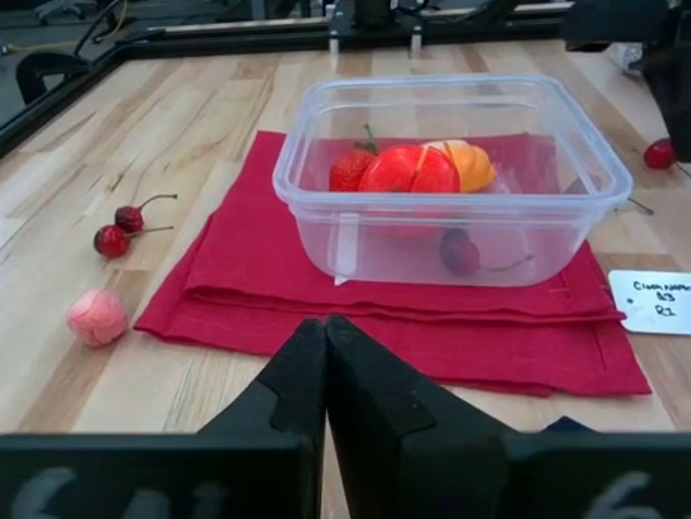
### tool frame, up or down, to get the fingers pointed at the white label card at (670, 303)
down

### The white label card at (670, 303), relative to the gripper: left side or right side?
right

